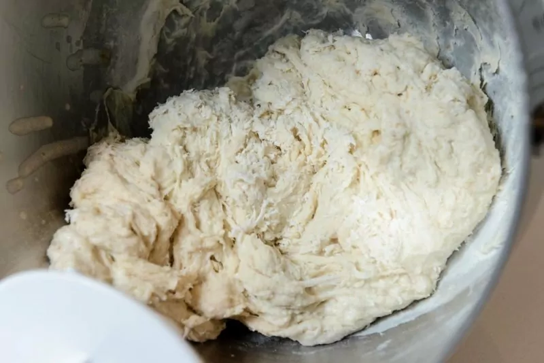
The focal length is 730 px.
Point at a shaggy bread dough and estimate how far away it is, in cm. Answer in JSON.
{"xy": [290, 190], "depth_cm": 32.5}
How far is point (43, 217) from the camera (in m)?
0.30
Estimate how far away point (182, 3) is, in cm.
35.3
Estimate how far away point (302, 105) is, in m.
0.34
